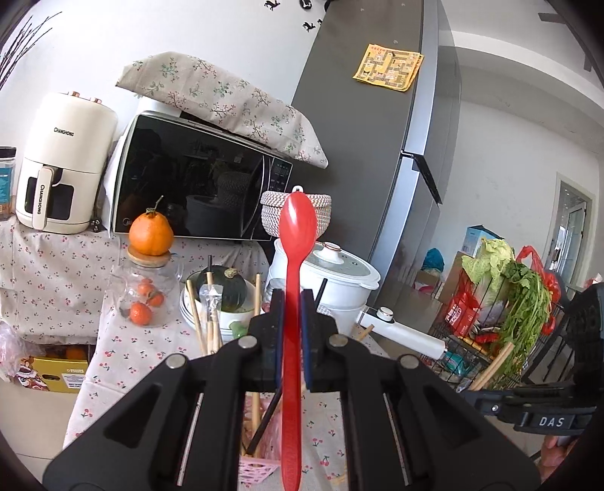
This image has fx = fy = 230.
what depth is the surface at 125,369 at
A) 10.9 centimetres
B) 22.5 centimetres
B)
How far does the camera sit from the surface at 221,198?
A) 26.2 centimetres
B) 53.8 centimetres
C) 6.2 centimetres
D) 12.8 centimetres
B)
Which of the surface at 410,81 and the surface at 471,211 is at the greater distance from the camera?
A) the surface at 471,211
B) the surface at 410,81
A)
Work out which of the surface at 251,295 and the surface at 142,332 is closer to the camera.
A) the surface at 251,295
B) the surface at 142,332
B)
